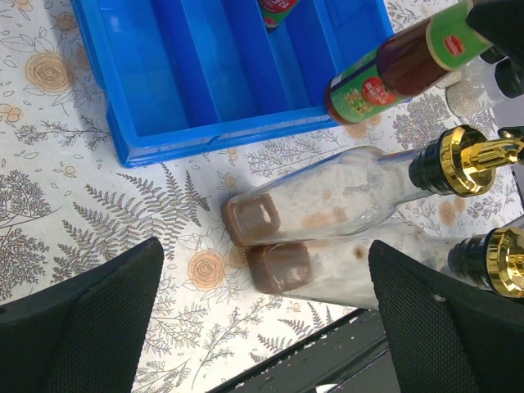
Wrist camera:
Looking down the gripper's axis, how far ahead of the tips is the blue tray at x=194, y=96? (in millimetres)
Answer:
228mm
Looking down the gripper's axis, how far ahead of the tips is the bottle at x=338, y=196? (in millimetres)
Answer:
70mm
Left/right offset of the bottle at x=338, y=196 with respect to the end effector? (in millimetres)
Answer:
46mm right
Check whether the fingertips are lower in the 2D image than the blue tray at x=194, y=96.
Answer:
yes
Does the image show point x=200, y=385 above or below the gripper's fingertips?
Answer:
below
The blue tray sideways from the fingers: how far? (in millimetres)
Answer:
76mm left
